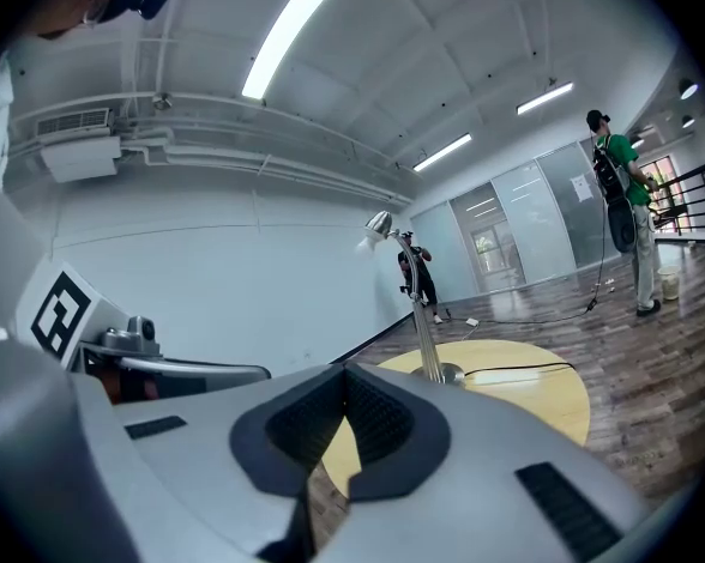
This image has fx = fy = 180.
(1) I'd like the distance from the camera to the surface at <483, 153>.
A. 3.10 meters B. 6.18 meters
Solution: A.
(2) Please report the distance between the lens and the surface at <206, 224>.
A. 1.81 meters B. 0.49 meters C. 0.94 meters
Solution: A.
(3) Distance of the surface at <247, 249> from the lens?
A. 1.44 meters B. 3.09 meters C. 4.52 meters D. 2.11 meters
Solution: D.
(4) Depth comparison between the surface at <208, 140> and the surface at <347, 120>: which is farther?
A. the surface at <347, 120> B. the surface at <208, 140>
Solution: A.
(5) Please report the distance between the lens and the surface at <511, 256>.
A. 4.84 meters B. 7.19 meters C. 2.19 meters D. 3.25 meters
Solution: D.
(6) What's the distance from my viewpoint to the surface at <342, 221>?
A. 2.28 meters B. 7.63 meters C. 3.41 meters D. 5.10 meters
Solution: C.
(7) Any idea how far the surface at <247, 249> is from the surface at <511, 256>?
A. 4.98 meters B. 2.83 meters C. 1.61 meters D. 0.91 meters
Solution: A.
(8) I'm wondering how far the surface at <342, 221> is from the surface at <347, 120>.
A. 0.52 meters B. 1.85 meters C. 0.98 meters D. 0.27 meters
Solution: B.
